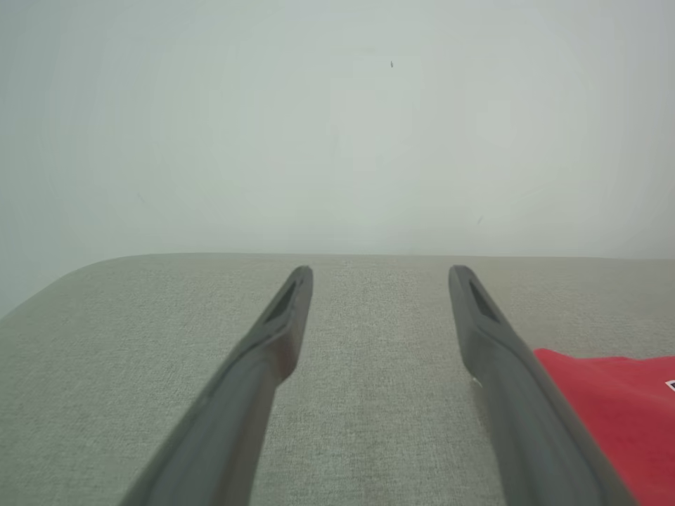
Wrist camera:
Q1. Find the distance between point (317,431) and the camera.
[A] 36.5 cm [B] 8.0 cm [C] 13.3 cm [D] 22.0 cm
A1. [D]

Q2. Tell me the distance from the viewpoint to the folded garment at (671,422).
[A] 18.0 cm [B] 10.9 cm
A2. [A]

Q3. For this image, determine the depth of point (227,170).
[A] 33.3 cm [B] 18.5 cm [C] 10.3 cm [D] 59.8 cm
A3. [D]

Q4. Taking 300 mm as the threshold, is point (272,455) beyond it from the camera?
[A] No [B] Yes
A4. [A]

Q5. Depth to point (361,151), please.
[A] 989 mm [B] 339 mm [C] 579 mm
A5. [C]

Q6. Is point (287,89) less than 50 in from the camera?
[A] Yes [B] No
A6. [A]

